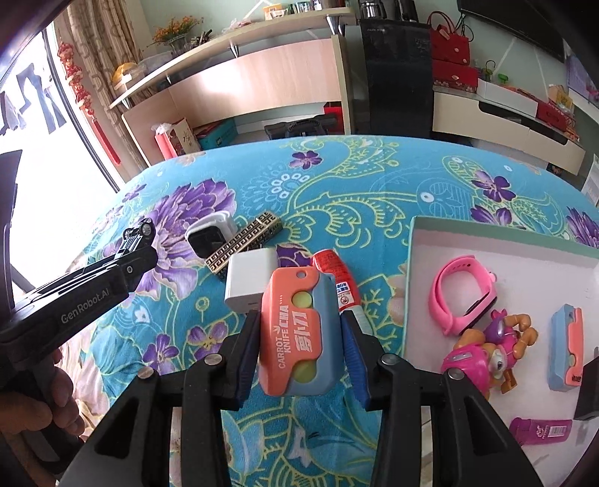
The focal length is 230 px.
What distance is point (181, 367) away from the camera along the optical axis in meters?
0.151

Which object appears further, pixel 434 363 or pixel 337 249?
pixel 337 249

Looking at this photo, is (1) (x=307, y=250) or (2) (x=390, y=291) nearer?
(2) (x=390, y=291)

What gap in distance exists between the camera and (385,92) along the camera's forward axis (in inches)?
32.74

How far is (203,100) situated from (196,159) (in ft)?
4.183

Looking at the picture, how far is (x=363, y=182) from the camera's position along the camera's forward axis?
0.235 m

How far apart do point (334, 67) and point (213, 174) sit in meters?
1.115

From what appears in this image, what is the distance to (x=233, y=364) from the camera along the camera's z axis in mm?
77

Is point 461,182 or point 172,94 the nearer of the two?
point 461,182

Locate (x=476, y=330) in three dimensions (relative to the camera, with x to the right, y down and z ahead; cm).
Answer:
(10.5, 4.3, 10.0)

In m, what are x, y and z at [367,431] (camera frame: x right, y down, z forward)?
(0.042, 0.106, 0.106)

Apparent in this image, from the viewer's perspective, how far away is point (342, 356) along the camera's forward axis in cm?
10.5

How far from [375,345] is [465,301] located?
10.6 cm

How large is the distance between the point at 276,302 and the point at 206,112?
1668mm

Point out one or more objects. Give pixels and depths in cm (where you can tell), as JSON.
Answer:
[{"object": "orange-and-blue carrot knife toy", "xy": [295, 333], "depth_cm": 10.4}, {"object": "white adapter", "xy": [248, 282], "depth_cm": 16.4}, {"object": "floral bed", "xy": [336, 187], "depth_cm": 23.9}, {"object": "white box", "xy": [523, 255]}]

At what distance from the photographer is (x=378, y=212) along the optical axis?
209mm

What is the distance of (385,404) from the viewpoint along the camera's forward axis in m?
0.063

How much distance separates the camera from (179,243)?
244mm
